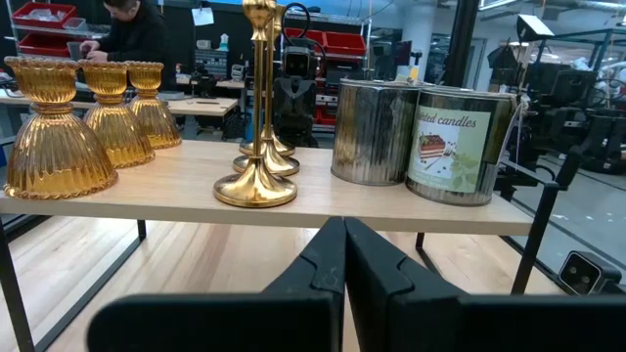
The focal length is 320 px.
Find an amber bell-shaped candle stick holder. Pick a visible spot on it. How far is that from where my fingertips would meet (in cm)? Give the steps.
Where the fingertips would meet: pixel (345, 234), depth ≈ 11.0 cm
Amber bell-shaped candle stick holder: pixel (60, 164), depth ≈ 21.9 cm
Ahead = object depth - fingertip depth = 21.9 - 11.0 = 10.9 cm
Right of the fingertips ≈ -18.9 cm
Down from the fingertips ≈ -2.9 cm
Total distance = sqrt(ahead^2 + right^2 + down^2) = sqrt(10.9^2 + (-18.9)^2 + (-2.9)^2) = 22.0 cm
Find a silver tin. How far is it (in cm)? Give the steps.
Position in the image: (377, 103)
Opposite edges: (336, 127), (410, 138)
Size in pixels = sqrt((410 - 336)^2 + (138 - 127)^2) = 75 px
Actual size ≈ 7.0 cm
Depth = focal length * actual size / size in pixels = 320 * 7.0 / 75 = 29.9 cm
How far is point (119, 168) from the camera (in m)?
0.283
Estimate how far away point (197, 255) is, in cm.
41.4
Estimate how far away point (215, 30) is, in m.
4.548
